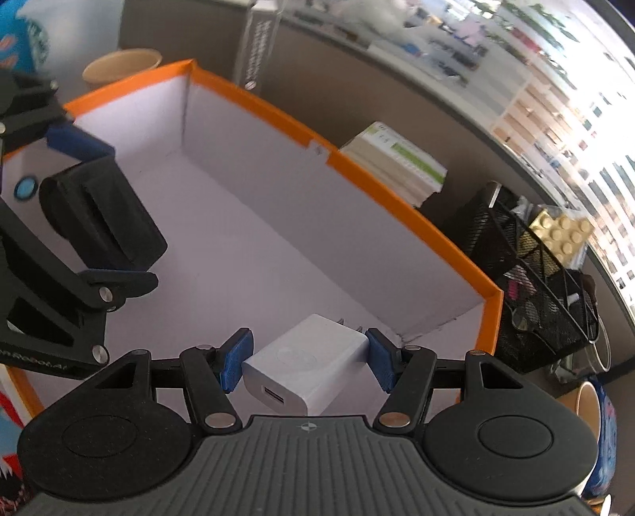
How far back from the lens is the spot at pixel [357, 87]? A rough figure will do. It's roughly 0.27 meters from the lens.
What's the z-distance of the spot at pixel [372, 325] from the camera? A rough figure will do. It's 0.23 meters away.
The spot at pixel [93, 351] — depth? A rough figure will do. The spot at pixel [93, 351] sits about 0.08 meters away.
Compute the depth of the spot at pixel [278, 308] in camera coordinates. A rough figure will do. Close to 0.22 meters.
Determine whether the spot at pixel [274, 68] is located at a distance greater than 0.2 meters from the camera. yes
